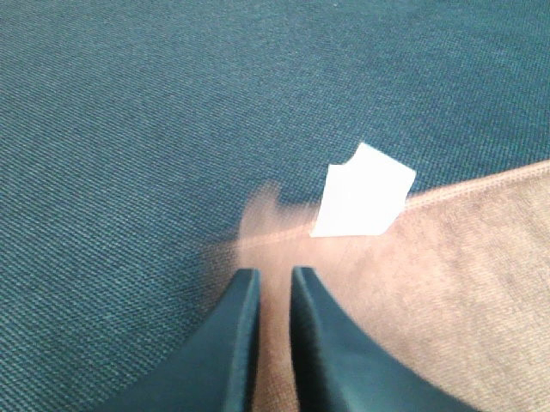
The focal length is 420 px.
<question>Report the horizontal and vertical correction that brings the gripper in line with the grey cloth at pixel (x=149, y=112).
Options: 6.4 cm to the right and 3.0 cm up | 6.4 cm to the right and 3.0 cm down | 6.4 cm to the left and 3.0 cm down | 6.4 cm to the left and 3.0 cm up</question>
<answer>6.4 cm to the left and 3.0 cm up</answer>
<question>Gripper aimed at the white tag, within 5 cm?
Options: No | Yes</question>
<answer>Yes</answer>
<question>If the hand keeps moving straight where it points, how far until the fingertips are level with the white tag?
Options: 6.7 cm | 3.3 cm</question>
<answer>6.7 cm</answer>
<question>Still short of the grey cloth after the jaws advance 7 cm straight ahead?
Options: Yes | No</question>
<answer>Yes</answer>
